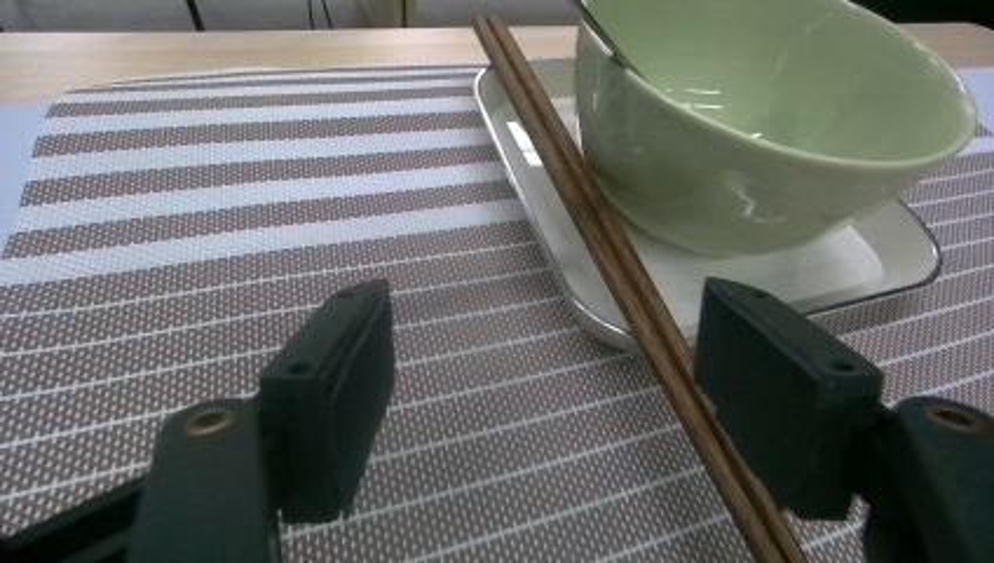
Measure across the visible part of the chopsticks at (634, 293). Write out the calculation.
Physical size ≈ 1.2 cm
Endpoints: (617, 303), (652, 284)
Size in pixels = √((652 − 617)² + (303 − 284)²) = 40 px
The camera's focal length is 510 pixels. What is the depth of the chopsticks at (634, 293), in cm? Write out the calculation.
Distance = focal length × physical size ÷ size in pixels = 510 × 1.2 ÷ 40 = 15.3 cm
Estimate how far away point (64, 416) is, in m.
0.13
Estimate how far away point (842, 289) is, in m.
0.19
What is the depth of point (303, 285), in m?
0.16
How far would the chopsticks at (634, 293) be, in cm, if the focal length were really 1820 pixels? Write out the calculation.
Distance = focal length × physical size ÷ size in pixels = 1820 × 1.2 ÷ 40 = 54.6 cm
